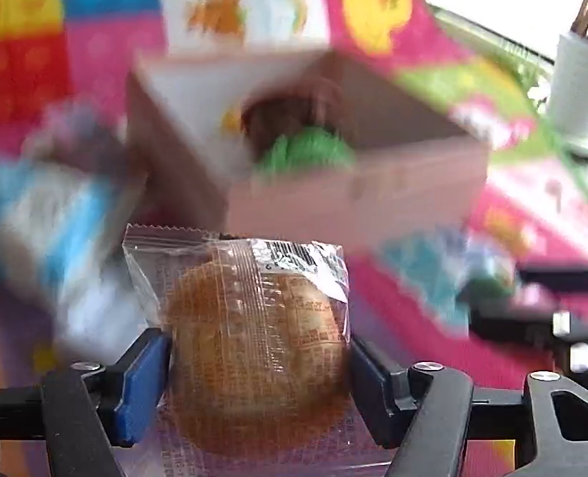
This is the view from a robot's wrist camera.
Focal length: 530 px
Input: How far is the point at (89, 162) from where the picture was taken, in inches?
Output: 13.7in.
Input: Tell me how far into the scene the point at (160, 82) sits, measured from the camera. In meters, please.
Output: 0.406m.
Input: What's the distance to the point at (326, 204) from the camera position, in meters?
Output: 0.295m.
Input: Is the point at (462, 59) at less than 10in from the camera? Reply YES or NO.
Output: NO.
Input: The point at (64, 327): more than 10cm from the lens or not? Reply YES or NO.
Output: YES.
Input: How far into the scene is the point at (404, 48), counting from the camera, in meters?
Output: 0.654m.
